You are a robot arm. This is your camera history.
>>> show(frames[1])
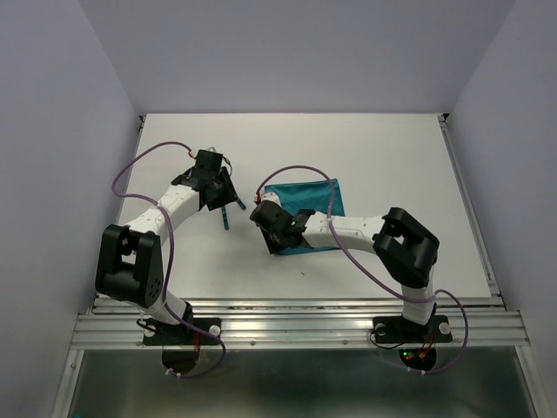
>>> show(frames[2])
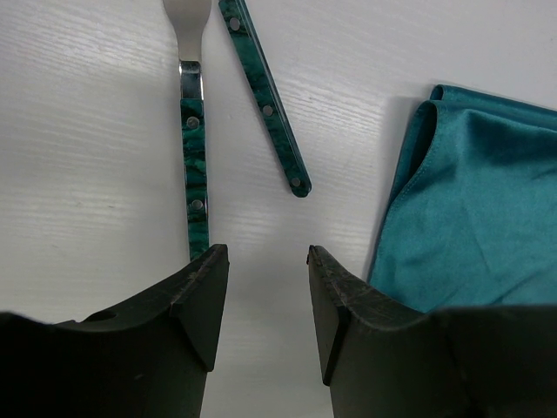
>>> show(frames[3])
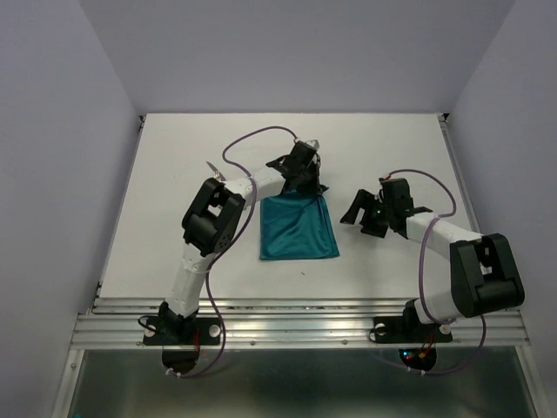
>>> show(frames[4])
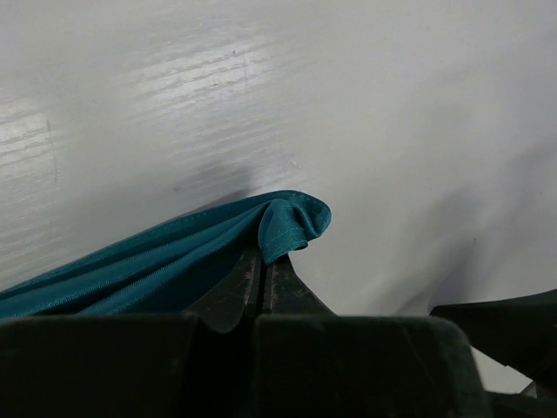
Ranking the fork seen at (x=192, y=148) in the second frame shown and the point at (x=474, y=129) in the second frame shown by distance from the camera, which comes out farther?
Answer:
The point at (x=474, y=129) in the second frame shown
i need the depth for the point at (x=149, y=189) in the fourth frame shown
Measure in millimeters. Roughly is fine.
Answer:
144 mm
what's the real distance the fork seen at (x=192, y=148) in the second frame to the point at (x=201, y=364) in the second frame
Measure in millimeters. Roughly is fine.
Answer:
122 mm
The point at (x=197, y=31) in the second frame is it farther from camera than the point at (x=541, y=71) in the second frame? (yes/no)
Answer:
No
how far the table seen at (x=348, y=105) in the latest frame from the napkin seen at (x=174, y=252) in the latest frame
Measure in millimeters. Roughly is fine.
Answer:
116 mm
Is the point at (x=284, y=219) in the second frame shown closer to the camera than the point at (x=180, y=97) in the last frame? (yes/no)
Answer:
No
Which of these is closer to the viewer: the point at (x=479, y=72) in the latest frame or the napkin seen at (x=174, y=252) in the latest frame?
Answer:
The napkin seen at (x=174, y=252) in the latest frame
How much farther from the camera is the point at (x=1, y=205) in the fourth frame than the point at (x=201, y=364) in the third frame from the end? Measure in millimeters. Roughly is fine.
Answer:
25 mm
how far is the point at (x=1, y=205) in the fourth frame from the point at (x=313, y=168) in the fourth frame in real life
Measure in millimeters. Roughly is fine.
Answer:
134 mm
